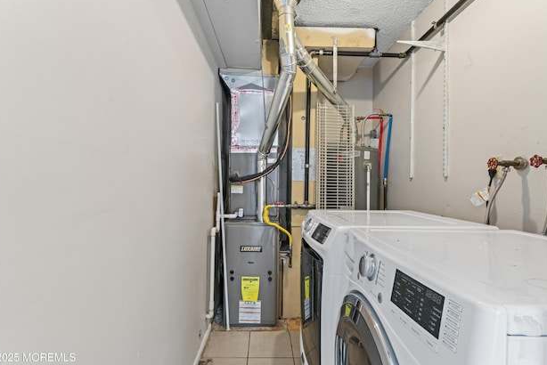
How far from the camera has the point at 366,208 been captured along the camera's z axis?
7.37ft

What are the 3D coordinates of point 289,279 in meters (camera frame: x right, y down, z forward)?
(0.14, 0.84, 2.18)

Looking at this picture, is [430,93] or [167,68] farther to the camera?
[430,93]

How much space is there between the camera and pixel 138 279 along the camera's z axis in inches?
33.7

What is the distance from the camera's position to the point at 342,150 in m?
2.15

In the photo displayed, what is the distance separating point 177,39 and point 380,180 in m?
2.04

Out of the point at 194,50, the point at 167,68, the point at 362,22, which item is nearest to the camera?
the point at 167,68

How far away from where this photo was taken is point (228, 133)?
2431mm

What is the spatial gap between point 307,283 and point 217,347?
105 cm

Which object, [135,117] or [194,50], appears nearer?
[135,117]

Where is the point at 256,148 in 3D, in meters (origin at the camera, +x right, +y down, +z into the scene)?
(-0.15, -0.31, 2.27)

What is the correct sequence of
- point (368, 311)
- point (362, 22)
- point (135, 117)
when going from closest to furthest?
1. point (368, 311)
2. point (135, 117)
3. point (362, 22)

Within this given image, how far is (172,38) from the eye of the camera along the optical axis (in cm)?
115

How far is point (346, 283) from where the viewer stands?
88cm

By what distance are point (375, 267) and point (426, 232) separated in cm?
40

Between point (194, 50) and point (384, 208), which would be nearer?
point (194, 50)

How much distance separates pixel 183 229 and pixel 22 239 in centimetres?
91

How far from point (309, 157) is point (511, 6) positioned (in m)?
1.44

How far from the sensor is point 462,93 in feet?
4.91

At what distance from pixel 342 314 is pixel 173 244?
2.60ft

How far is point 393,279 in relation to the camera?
60cm

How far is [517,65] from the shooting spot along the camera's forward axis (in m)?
1.18

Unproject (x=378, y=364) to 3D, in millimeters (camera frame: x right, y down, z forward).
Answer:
(256, 446, 619)
